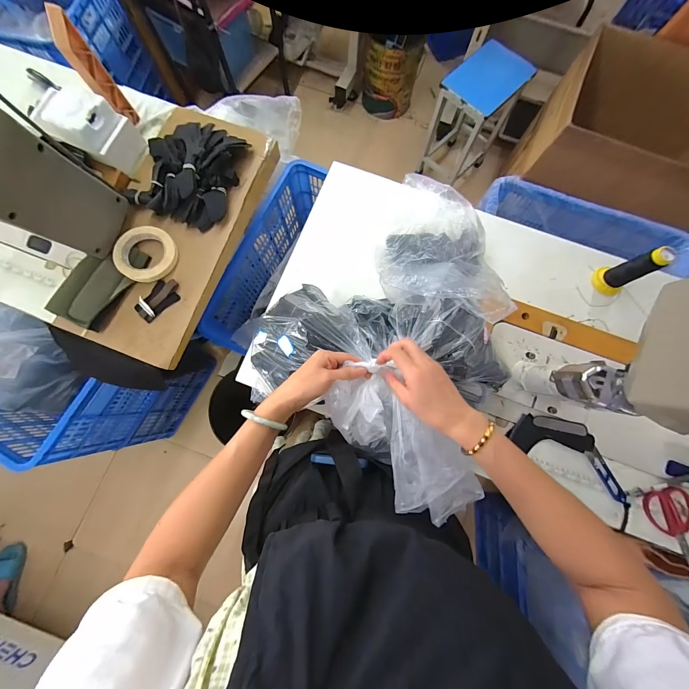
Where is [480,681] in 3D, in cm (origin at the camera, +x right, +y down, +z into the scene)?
(7.4, 18.2, 15.7)

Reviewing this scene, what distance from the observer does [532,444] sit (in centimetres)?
54.1

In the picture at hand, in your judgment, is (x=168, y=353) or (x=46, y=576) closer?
(x=168, y=353)

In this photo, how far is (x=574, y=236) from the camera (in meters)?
0.92

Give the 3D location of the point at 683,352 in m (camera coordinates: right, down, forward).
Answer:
(0.273, 0.006, 0.233)

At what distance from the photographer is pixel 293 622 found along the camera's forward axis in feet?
0.59

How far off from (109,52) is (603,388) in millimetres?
1784

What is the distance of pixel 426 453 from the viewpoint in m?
0.36

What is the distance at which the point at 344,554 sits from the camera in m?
0.22

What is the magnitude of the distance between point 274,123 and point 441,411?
3.118 feet

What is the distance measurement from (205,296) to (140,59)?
1.28 metres

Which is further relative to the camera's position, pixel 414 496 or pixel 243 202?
pixel 243 202

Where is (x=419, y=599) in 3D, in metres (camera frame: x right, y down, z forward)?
(0.051, 0.173, 0.197)

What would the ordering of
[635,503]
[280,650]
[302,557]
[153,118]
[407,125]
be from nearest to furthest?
[280,650] → [302,557] → [635,503] → [153,118] → [407,125]

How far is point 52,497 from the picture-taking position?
1145 millimetres

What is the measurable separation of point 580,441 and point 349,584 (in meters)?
0.55

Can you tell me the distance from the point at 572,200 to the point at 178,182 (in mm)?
1051

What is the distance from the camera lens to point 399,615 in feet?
0.61

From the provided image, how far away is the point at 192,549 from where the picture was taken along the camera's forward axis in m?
0.30

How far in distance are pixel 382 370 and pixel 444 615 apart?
26.5 cm

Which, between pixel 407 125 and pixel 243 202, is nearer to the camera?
pixel 243 202

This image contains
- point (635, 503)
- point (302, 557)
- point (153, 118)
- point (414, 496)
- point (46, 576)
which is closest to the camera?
point (302, 557)

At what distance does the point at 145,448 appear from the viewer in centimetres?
120.5
